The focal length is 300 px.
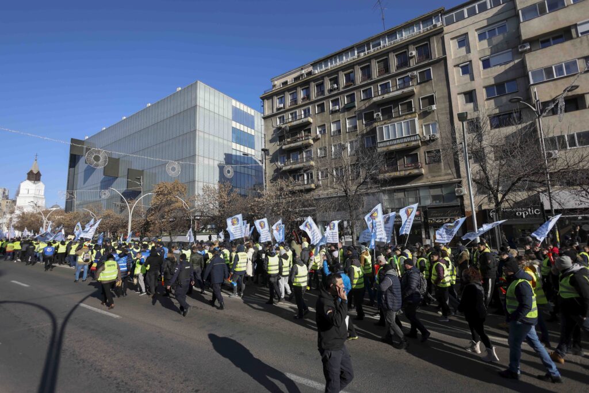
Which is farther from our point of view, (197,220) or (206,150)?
(206,150)

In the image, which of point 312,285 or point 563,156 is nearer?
point 312,285

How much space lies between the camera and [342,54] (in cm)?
3775

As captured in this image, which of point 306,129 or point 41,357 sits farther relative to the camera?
point 306,129

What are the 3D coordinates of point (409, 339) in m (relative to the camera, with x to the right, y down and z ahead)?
(2.48, 3.08, 6.35)

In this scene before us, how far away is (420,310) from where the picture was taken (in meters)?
8.70

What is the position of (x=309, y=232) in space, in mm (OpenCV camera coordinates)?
(736, 1722, 14281)

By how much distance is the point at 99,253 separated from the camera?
550 inches

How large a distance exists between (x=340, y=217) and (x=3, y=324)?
25.9 m

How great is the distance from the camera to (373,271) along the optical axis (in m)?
9.25

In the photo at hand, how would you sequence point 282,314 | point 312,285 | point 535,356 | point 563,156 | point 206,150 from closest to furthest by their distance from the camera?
point 535,356 < point 282,314 < point 312,285 < point 563,156 < point 206,150

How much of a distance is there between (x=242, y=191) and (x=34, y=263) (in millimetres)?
37231

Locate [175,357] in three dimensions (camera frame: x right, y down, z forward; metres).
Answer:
(-2.21, 2.99, 5.49)

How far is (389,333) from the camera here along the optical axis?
243 inches

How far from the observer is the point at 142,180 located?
182ft

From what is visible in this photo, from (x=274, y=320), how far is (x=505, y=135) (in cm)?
2335

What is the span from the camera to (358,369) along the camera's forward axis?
198 inches

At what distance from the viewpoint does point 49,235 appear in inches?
1025

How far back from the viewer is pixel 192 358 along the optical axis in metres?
5.44

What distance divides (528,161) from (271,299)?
15366 millimetres

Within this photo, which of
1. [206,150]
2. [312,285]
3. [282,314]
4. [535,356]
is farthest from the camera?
[206,150]

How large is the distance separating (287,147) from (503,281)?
106 feet

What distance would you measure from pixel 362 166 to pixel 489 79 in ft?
45.1
